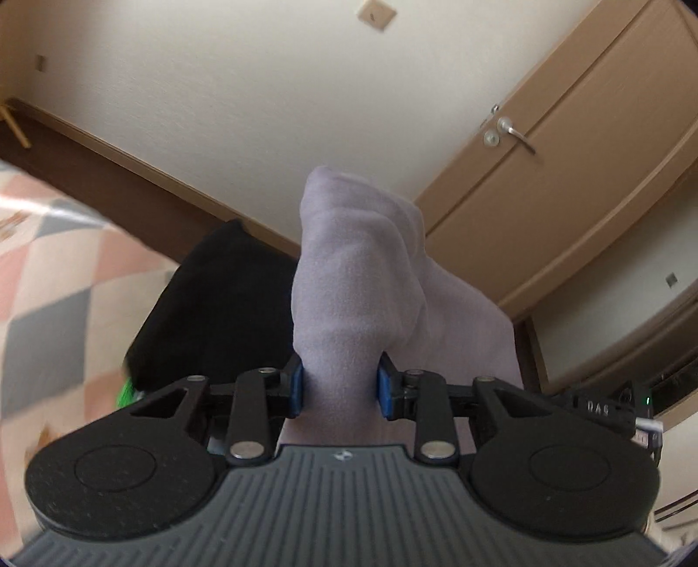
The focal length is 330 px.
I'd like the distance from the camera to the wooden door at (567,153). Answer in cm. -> 78.3cm.
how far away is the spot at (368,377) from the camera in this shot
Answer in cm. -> 12.6cm.
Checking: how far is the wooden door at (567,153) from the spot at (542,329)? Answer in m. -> 1.703m.
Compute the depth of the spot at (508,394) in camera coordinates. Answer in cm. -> 8.2cm.
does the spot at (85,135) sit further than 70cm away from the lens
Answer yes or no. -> Yes.
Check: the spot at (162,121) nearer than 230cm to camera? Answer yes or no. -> Yes.
